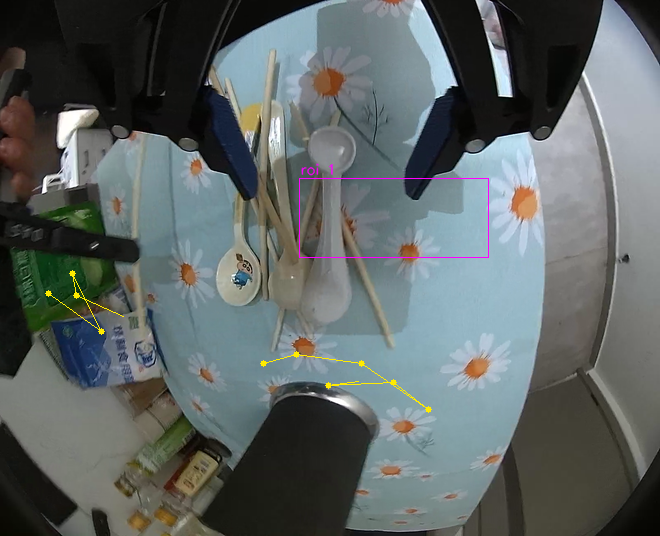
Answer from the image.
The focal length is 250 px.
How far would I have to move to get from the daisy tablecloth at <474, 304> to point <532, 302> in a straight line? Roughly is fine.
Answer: 2 inches
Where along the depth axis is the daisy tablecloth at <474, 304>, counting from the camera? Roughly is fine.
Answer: 6 inches
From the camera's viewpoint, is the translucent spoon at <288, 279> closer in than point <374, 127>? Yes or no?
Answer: No
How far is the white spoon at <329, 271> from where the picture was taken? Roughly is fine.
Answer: 6 inches
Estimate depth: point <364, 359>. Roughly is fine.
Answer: 8 inches
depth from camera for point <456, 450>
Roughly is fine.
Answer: 8 inches
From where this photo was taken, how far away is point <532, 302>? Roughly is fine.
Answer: 6 inches
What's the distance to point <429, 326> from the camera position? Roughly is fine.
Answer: 7 inches
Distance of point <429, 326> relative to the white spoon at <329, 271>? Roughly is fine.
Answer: 3 inches
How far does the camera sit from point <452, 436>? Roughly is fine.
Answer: 8 inches
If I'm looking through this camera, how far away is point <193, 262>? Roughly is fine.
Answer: 9 inches
